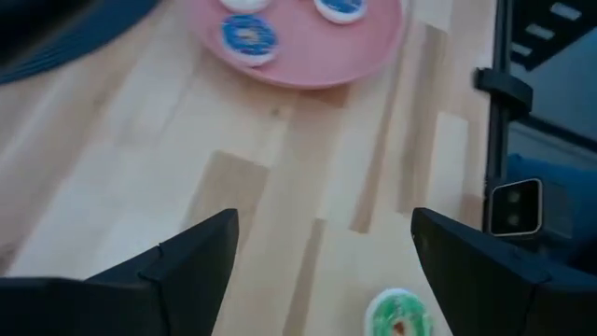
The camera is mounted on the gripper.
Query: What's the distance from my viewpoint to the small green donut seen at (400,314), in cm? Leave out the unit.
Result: 21.0
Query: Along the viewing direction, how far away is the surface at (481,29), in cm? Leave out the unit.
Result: 35.7
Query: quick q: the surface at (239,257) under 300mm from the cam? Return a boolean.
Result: true
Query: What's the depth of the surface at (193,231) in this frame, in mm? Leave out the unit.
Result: 84
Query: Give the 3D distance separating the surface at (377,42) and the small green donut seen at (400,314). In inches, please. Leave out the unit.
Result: 9.1
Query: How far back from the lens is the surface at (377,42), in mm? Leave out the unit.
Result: 281
